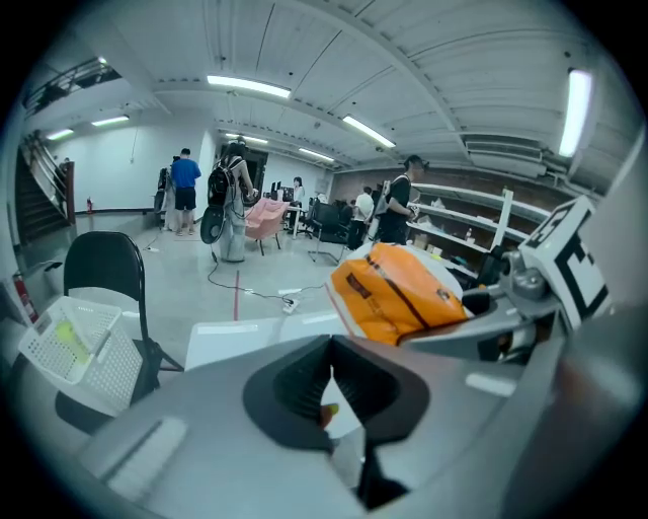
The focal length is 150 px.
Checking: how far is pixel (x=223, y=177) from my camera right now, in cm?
About 137.1cm.
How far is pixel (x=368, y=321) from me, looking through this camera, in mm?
About 132mm.
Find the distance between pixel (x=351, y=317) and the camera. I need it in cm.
About 14.1cm.
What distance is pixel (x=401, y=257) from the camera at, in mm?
About 124mm.
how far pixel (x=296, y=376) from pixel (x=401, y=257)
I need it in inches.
About 4.6in.
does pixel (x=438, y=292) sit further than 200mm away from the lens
No.
